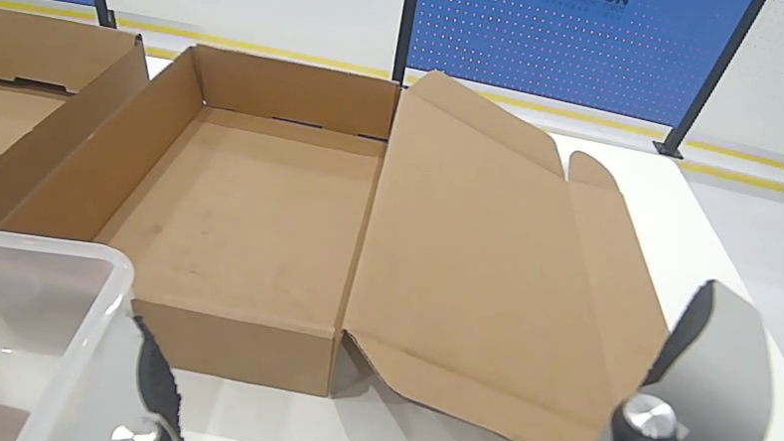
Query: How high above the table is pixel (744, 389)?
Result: 21.4 cm
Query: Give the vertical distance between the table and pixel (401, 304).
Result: 6.1 cm
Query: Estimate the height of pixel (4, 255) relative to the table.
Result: 9.3 cm
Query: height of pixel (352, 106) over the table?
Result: 3.6 cm
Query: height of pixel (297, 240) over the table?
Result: 0.0 cm
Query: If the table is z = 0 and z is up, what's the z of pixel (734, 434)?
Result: 21.0 cm
